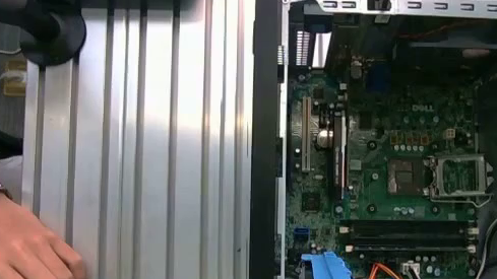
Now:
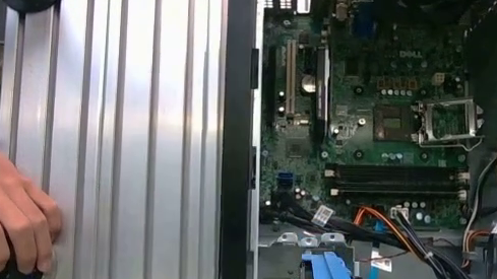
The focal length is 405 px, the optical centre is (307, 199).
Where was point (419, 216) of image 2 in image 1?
[429, 269]
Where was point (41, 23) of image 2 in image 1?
[60, 76]
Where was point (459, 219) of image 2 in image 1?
[468, 271]
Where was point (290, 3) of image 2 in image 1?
[306, 60]
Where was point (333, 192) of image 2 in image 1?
[348, 248]
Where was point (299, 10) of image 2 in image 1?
[314, 65]
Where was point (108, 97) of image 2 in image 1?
[127, 150]
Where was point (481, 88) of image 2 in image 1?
[491, 147]
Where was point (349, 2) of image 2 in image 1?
[363, 60]
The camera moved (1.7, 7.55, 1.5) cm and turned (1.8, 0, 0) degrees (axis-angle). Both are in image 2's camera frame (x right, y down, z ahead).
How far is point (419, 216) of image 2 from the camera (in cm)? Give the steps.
In image 1: (429, 269)
Lens distortion: small
With the camera's turn undone = (429, 269) rotated by (-1.8, 0, 0) degrees = (430, 282)
Shift in y = 282 - 216 = 66 px
Pixels from centre = 282 - 199 = 83 px
Depth = (focal length * move down - pixels from centre * move ahead) / shift = (405 * 7.55 - 83 * 1.5) / 66 = (3057.75 - 124.5) / 66 = 2933.25 / 66 = 44.4 cm
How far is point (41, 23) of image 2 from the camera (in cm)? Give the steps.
In image 1: (60, 76)
Lens distortion: small
With the camera's turn undone = (60, 76) rotated by (-1.8, 0, 0) degrees = (62, 90)
Shift in y = 90 - 23 = 67 px
Pixels from centre = 90 - 199 = -109 px
Depth = (focal length * move down - pixels from centre * move ahead) / shift = (405 * 7.55 - (-109) * 1.5) / 67 = (3057.75 - (-163.5)) / 67 = 3221.25 / 67 = 48.1 cm
